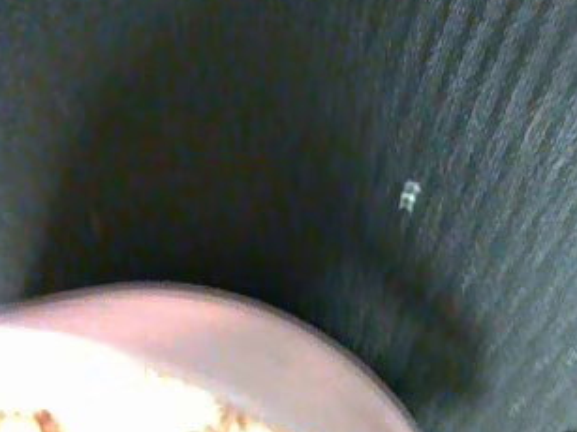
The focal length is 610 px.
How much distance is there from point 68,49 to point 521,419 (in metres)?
0.103

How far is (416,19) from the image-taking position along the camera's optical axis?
0.314 feet

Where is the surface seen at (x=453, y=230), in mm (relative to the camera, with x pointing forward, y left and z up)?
(101, -28, -2)

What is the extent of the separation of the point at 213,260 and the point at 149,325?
2.3 cm

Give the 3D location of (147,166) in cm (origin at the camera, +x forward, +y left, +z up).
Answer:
(11.2, 2.4, 0.8)

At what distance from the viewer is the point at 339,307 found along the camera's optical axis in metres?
0.110

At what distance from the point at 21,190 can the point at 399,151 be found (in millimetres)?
69

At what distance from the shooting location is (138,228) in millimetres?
116

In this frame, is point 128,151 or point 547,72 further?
point 128,151

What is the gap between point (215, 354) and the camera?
0.295ft

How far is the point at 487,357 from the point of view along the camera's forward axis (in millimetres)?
105

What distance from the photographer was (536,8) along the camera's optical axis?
9.1cm

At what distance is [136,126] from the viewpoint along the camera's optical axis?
111mm

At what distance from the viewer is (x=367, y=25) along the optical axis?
0.321 ft

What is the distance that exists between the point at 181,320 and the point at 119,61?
4.5 cm

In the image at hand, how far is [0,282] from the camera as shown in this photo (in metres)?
0.125

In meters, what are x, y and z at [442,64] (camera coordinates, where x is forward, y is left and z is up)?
(0.096, -0.025, 0.024)

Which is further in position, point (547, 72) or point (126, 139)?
point (126, 139)

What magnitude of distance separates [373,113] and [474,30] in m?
0.021

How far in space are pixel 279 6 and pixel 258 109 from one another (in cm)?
1.7
